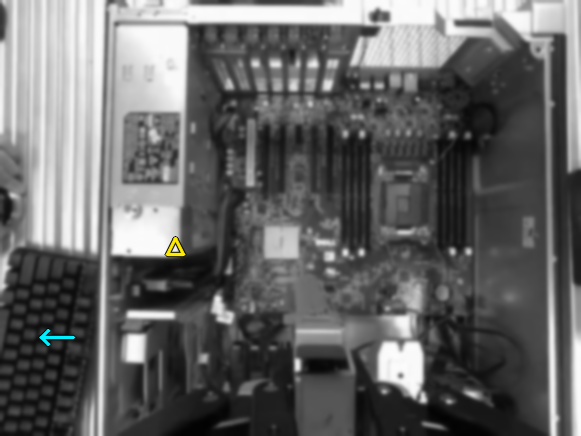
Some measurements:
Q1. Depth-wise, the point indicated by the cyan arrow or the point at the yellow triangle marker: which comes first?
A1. point at the yellow triangle marker

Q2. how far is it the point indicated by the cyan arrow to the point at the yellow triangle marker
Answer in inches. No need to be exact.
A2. 11

